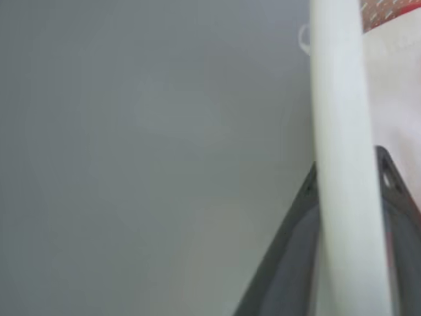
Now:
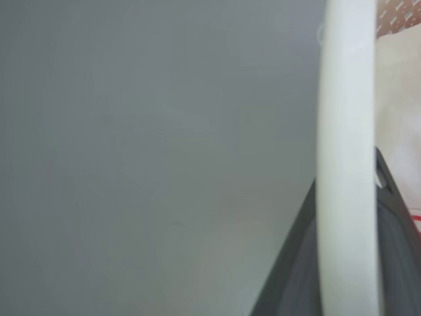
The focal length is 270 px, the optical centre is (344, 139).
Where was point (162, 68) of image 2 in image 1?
[87, 69]
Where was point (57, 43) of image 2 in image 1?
out of view
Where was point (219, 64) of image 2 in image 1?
[175, 60]
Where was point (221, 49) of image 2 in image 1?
[178, 37]
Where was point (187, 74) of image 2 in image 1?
[127, 77]
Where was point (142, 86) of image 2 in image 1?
[60, 98]
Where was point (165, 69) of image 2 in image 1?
[93, 71]
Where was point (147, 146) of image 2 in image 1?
[74, 189]
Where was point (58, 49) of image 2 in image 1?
out of view
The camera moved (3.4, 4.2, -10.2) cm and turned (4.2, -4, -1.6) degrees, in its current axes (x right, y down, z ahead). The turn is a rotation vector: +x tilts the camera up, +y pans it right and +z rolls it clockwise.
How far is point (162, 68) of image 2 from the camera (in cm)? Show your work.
Match in image 1: (87, 69)
Lens distortion: too large to triangulate
Depth by eye ≈ 33.5 cm
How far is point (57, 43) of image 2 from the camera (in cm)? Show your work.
Match in image 1: out of view, so can't triangulate
Depth by eye ≈ 31.0 cm
